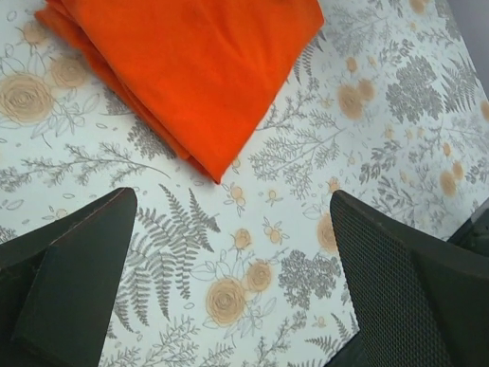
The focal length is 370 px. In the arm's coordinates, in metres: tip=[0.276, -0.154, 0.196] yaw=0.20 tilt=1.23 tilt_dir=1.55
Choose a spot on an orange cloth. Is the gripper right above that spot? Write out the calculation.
Orange cloth: pixel (197, 43)
Where the gripper would land: (113, 227)
Error right in the image ~ 0.054 m
Error up in the image ~ 0.172 m
Image right, in the arm's axes = (cos(yaw), sin(yaw)) = (cos(0.20), sin(0.20)) = (0.980, 0.199)
Image up, in the arm's axes = (-sin(yaw), cos(yaw)) = (-0.199, 0.980)
Move = error right * image right + error up * image up = 0.054 * (0.980, 0.199) + 0.172 * (-0.199, 0.980) = (0.019, 0.179) m
Goal = tip + move = (0.276, -0.154) + (0.019, 0.179) = (0.295, 0.025) m
Distance to move = sqrt(0.019**2 + 0.179**2) = 0.180 m
Lined up (within 0.02 m)? 0.180 >= 0.02, so no
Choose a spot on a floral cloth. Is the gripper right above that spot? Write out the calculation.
Floral cloth: pixel (233, 289)
Where the gripper would land: (113, 227)
Error right in the image ~ 0.112 m
Error up in the image ~ -0.049 m
Image right, in the arm's axes = (cos(yaw), sin(yaw)) = (cos(0.20), sin(0.20)) = (0.980, 0.199)
Image up, in the arm's axes = (-sin(yaw), cos(yaw)) = (-0.199, 0.980)
Move = error right * image right + error up * image up = 0.112 * (0.980, 0.199) + (-0.049) * (-0.199, 0.980) = (0.120, -0.026) m
Goal = tip + move = (0.276, -0.154) + (0.120, -0.026) = (0.396, -0.180) m
Distance to move = sqrt(0.120**2 + (-0.026)**2) = 0.123 m
Lined up (within 0.02 m)? 0.123 >= 0.02, so no
